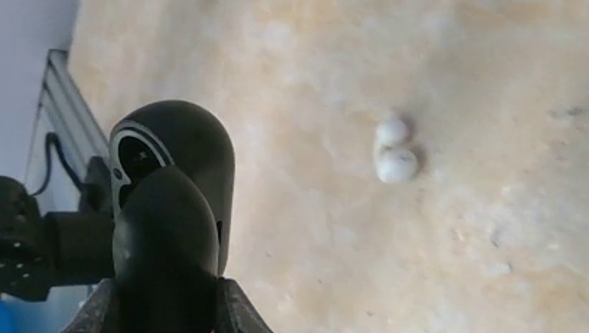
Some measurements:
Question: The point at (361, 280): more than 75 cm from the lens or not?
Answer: no

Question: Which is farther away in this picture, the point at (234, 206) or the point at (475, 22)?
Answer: the point at (234, 206)

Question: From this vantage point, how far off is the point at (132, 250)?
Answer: 11.8 cm

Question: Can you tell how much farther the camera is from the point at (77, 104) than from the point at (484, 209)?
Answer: 37.5 cm

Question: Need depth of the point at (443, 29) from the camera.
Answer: 27.3 cm

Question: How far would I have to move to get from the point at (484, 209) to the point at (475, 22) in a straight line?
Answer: 7.3 cm

